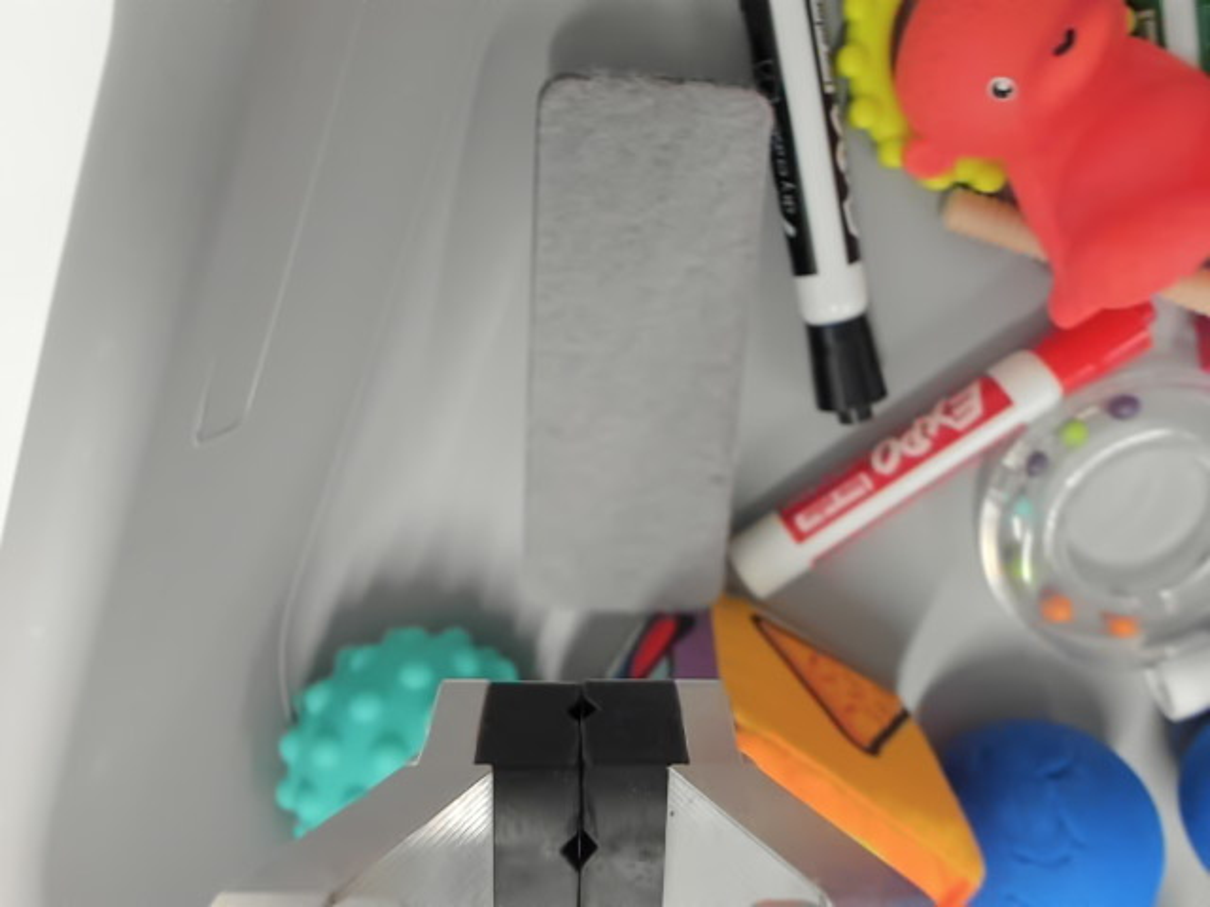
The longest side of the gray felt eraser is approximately 12.9 cm.
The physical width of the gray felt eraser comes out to 5.1 cm.
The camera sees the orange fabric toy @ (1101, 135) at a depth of 20.1 cm.
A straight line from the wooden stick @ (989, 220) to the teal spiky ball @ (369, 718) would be 19.3 cm long.
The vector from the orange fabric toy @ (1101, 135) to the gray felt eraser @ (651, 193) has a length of 9.5 cm.
